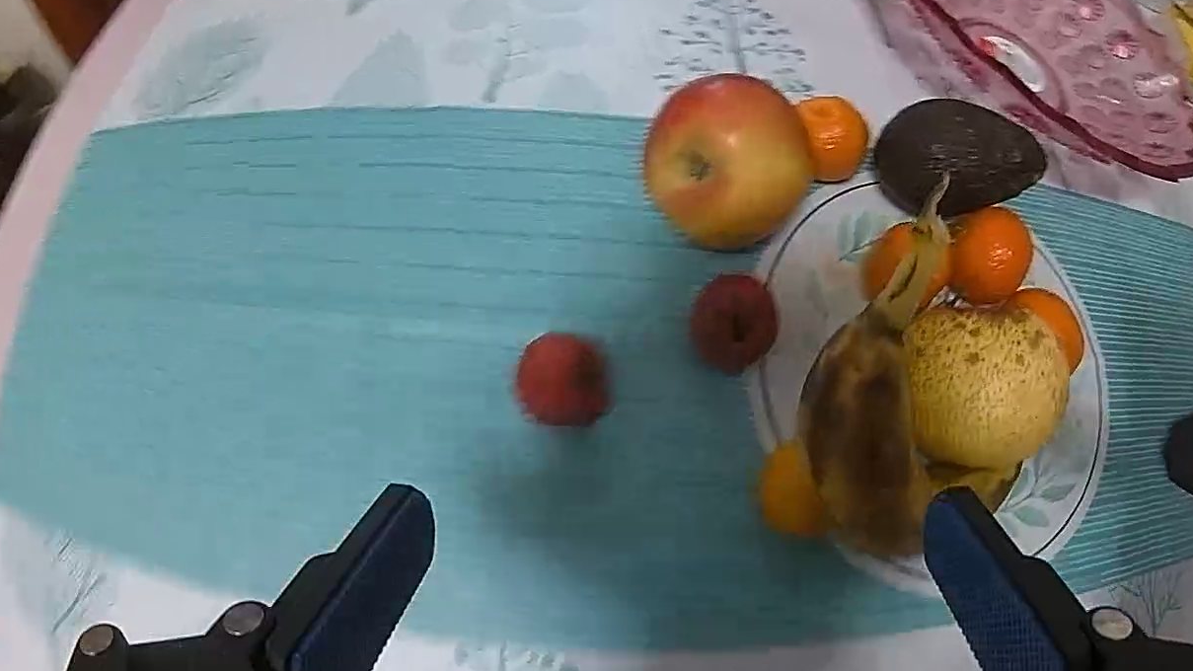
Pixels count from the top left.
object width the apple @ (x=726, y=154): 6.5 cm.
